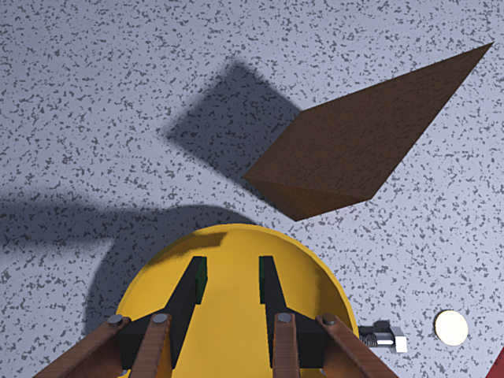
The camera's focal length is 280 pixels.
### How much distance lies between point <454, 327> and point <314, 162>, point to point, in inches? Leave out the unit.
7.0

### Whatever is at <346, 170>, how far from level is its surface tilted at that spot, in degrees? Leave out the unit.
67

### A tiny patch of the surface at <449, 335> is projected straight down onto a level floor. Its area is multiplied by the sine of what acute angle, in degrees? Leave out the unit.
90

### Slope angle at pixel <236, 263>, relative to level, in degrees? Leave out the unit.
30

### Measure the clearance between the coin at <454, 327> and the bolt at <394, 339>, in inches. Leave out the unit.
1.2

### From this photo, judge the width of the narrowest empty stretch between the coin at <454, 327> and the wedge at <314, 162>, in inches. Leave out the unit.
4.9

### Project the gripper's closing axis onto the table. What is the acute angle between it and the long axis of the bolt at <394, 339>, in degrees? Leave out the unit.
1

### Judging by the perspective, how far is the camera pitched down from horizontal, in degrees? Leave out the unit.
80

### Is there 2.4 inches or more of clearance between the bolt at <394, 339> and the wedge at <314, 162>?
Yes

